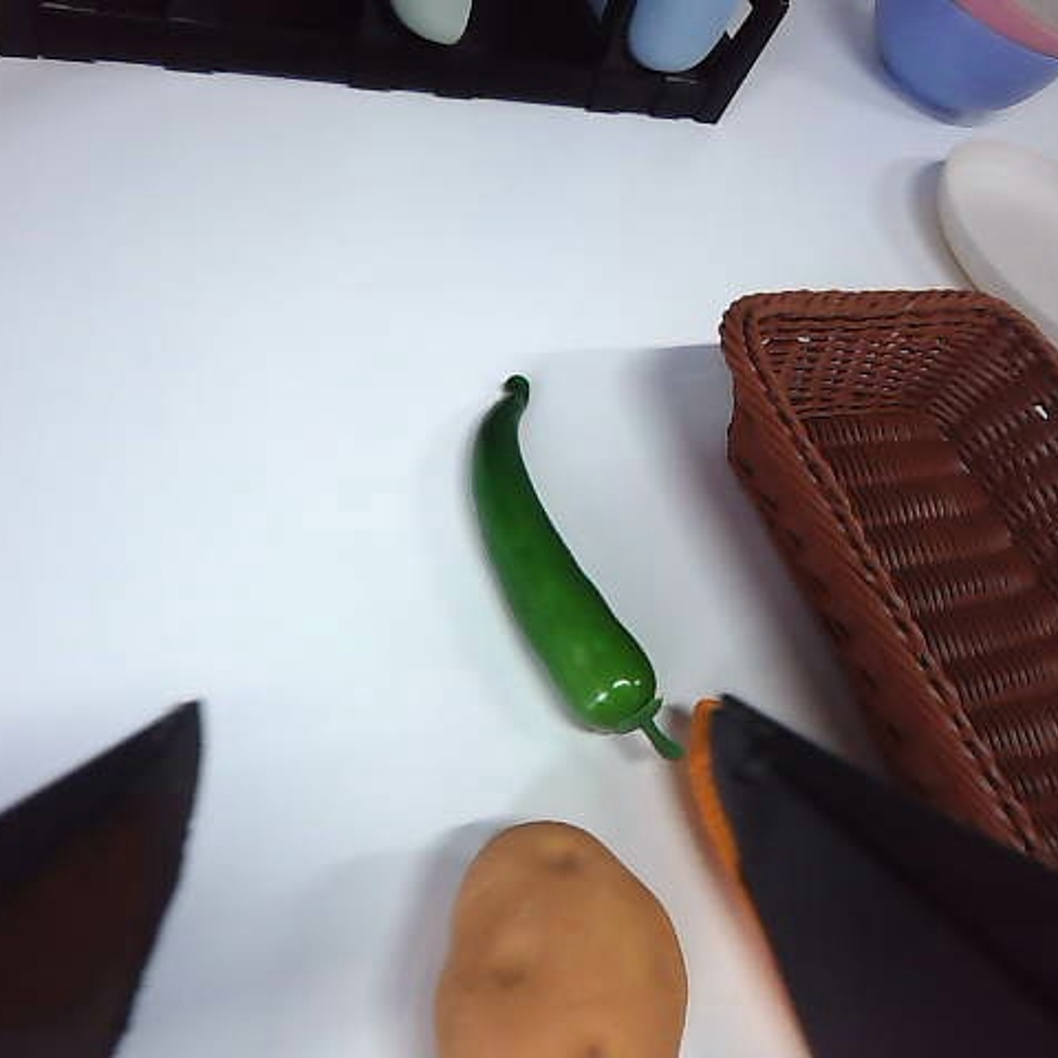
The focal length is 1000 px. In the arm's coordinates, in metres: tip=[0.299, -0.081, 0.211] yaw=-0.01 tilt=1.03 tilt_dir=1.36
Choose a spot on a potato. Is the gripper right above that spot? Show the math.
Potato: pixel (563, 968)
Going straight down, the gripper lands at: (246, 1020)
Gap right in the image ≈ 0.067 m
Gap up in the image ≈ 0.003 m
Image right, in the arm's axes = (cos(yaw), sin(yaw)) = (cos(-0.01), sin(-0.01)) = (1.000, -0.010)
Image up, in the arm's axes = (-sin(yaw), cos(yaw)) = (0.010, 1.000)
Move = gap right × image right + gap up × image up = 0.067 × (1.000, -0.010) + 0.003 × (0.010, 1.000) = (0.067, 0.002) m
Goal = tip + move = (0.299, -0.081) + (0.067, 0.002) = (0.366, -0.079) m
Distance to move = √(0.067² + 0.002²) = 0.067 m
Lined up (within 0.02 m)? 0.067 ≥ 0.02, so no
